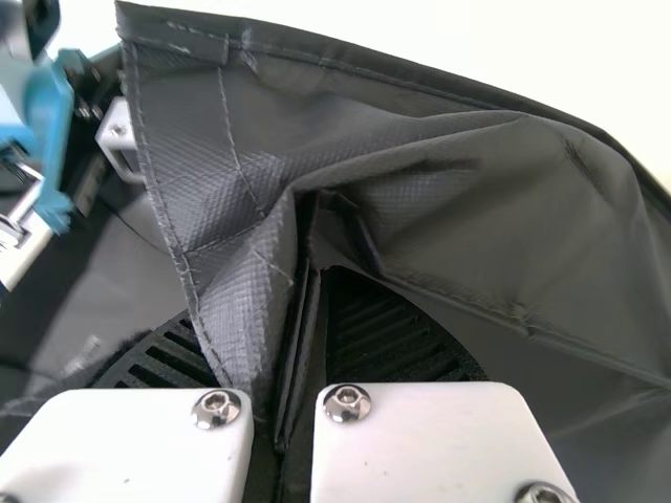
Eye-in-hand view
> How far is the point at 462,18 from where the picture was taken? Measure in centimeters.
43.9 cm
> closer one? the point at 626,129 / the point at 612,38
the point at 612,38
> What's the distance to the point at 563,41 from the camera position? Measure in centimeters.
40.2 cm
> What depth would a depth sensor at the camera report for the point at 645,69? Measure in centimeters.
38.7 cm
> Let me know the depth of the point at 635,23. Measure in centimeters.
35.7 cm
